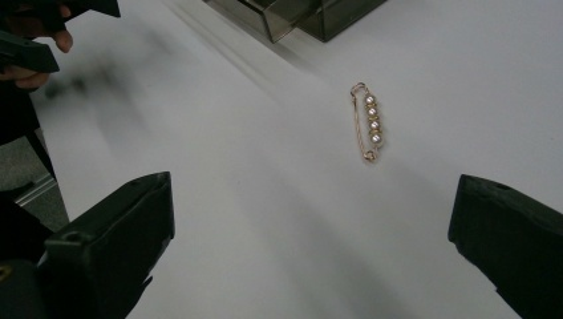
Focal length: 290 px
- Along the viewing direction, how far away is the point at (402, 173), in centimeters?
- I'd estimate 20.5 cm.
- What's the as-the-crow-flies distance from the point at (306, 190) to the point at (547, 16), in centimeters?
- My estimate is 26.0 cm.
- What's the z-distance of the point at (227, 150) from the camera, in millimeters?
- I'd estimate 251 mm.
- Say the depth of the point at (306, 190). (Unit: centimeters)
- 21.5 cm or so.
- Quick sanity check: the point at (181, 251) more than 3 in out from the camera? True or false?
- true
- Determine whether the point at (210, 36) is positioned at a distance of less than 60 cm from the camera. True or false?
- true
